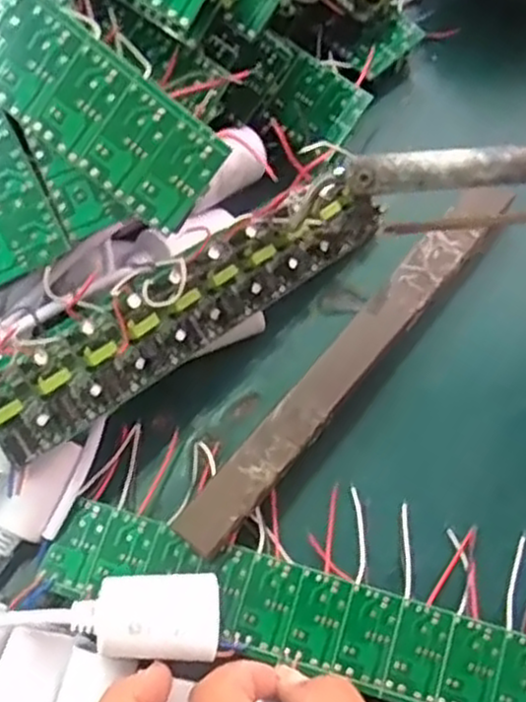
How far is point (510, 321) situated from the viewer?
0.35m

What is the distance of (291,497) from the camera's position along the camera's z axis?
12.70 inches

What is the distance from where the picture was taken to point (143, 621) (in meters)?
0.27

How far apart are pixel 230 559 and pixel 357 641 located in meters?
0.06

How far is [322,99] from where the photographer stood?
0.36 m

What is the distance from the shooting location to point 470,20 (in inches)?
15.57

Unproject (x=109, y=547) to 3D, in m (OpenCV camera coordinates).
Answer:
(-0.063, 0.081, 0.305)

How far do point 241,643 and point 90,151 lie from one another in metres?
0.19

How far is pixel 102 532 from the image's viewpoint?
1.010ft

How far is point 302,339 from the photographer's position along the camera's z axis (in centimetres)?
35.5

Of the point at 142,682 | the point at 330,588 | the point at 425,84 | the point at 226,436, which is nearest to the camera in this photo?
the point at 142,682

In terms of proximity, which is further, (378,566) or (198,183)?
(378,566)

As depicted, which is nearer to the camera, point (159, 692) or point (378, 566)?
point (159, 692)

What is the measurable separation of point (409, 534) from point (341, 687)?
0.07m

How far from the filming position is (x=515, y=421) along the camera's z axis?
0.34 m

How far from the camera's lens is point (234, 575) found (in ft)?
0.99

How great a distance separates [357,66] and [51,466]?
247mm

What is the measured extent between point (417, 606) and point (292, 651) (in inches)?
2.08

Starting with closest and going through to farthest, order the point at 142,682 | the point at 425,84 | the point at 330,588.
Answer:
the point at 142,682
the point at 330,588
the point at 425,84

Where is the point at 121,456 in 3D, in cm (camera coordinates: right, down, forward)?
(-6.3, 4.7, 33.2)

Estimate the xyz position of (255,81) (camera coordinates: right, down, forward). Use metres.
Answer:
(-0.003, -0.121, 0.349)

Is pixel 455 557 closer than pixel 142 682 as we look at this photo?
No

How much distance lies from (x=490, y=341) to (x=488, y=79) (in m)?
0.16
